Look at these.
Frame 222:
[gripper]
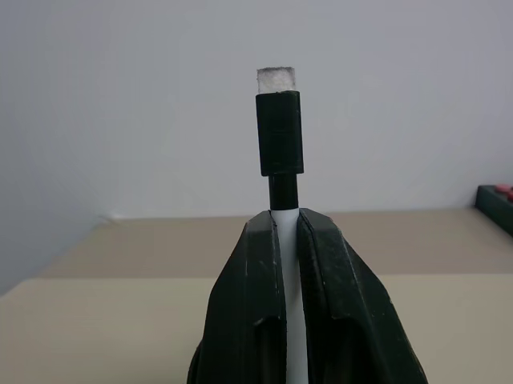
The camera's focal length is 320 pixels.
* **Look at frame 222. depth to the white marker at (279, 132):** 4 in
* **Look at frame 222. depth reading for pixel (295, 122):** 4 in
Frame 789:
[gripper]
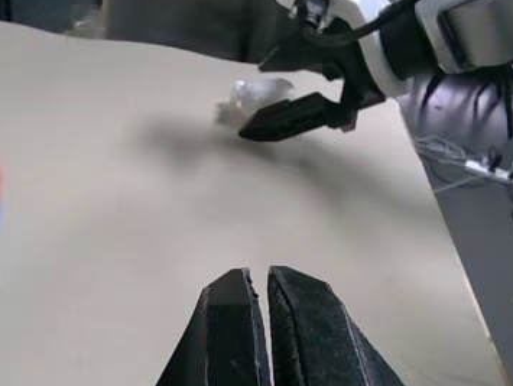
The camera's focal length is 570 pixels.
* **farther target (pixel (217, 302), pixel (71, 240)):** pixel (71, 240)
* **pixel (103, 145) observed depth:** 15 in
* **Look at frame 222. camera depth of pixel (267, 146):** 4 in
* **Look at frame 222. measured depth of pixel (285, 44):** 18 in
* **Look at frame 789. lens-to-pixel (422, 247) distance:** 13 in
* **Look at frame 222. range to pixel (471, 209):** 21 in
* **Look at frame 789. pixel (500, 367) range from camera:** 10 in
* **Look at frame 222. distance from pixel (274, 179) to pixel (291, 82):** 1 in
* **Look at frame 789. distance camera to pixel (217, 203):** 13 in
